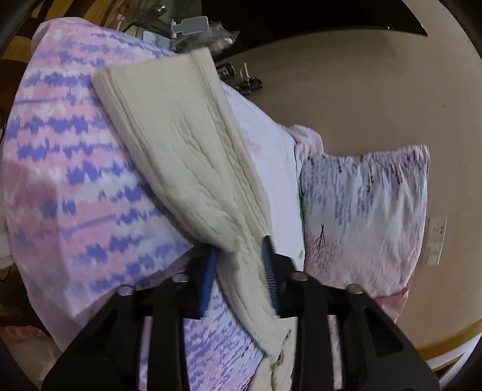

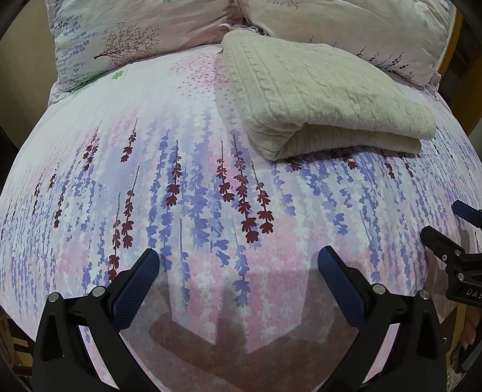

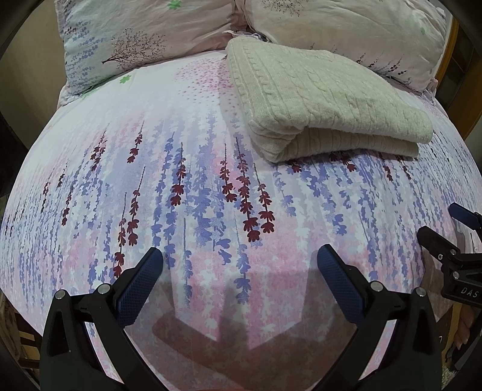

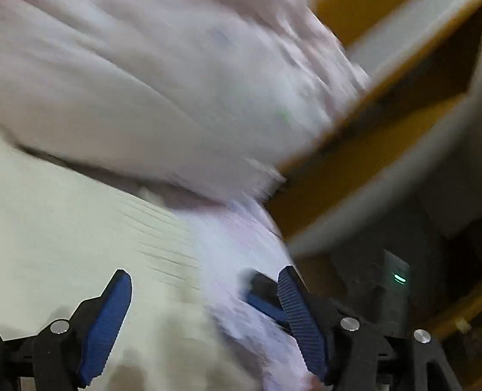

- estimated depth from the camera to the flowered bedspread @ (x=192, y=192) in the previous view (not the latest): 13 cm
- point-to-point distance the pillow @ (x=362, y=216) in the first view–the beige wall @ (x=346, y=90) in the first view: 36 cm
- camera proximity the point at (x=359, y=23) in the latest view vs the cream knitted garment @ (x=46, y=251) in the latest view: The cream knitted garment @ (x=46, y=251) in the latest view
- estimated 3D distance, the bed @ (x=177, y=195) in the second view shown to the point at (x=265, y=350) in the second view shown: 12 cm
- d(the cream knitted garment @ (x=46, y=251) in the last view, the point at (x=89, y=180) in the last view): 11 cm
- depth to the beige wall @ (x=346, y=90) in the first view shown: 42 cm
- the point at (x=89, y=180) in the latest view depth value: 25 cm
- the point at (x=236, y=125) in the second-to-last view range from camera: 17 cm
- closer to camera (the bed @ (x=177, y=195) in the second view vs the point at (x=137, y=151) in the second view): The bed @ (x=177, y=195) in the second view
